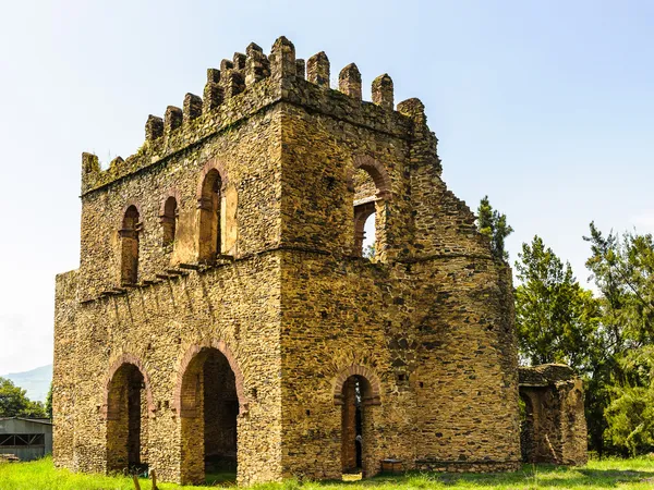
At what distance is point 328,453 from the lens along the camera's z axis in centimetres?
1602

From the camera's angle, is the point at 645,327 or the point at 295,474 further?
the point at 645,327

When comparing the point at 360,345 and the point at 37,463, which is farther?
the point at 37,463

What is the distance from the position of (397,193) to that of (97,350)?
10515 millimetres

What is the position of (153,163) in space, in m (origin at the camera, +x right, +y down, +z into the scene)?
(-4.91, -2.29, 21.08)

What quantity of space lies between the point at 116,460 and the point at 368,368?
883 cm

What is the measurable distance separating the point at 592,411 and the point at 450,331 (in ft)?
53.6

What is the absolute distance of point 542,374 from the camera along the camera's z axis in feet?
70.5

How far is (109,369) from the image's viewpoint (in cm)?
2183

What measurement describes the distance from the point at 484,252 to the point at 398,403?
14.0 ft

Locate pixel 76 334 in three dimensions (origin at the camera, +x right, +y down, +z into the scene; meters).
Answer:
(-8.53, 3.07, 25.45)

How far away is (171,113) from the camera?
20719 millimetres

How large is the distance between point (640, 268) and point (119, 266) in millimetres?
19125

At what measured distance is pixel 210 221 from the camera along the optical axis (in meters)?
19.1

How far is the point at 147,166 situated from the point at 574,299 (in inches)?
803

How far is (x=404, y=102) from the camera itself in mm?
19891

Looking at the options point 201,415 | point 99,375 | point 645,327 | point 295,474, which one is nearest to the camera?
point 295,474

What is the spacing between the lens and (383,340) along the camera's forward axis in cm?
1761

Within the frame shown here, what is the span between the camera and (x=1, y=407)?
2202 inches

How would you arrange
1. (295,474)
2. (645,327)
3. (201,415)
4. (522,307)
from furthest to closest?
1. (522,307)
2. (645,327)
3. (201,415)
4. (295,474)

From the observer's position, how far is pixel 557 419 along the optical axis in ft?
69.1

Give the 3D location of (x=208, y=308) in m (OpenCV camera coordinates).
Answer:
(-2.85, 1.54, 17.98)
